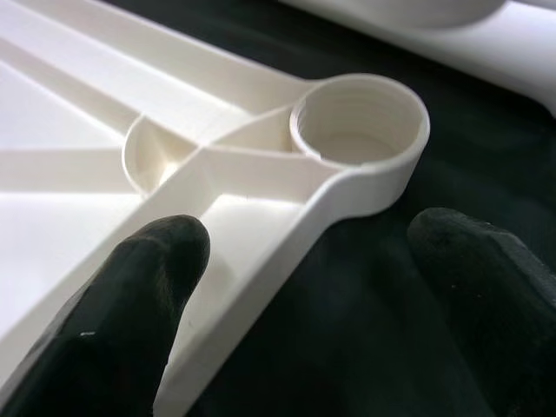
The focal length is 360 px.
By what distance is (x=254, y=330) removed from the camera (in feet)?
0.40

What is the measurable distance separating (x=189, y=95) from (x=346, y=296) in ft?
0.47

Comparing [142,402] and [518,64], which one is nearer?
[142,402]

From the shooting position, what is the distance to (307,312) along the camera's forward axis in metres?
0.12

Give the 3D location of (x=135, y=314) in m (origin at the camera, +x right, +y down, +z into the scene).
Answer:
(-0.025, 0.019, 0.062)

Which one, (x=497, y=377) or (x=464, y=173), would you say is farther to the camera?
(x=464, y=173)

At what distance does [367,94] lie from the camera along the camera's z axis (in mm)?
153

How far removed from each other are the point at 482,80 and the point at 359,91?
0.08 meters

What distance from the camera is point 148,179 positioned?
0.16 meters

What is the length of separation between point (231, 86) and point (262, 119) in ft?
0.16

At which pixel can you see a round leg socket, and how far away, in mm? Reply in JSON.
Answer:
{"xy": [357, 131], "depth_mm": 164}

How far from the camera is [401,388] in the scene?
0.336 ft

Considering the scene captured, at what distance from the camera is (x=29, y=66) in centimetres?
23.9

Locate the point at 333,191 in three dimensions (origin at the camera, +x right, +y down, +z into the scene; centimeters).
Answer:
(1.9, -0.6, 12.5)

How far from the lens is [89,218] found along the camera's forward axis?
6.08 inches

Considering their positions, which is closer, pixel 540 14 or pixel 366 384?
pixel 366 384

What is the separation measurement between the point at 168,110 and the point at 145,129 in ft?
0.07

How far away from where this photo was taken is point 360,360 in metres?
0.11
